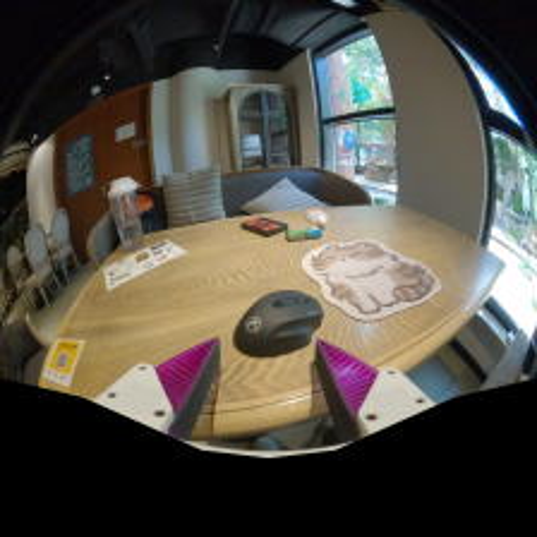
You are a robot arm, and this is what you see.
The estimated depth of the black mouse from the camera is 22.2 centimetres.
The black mouse is approximately 9.5 centimetres in width.
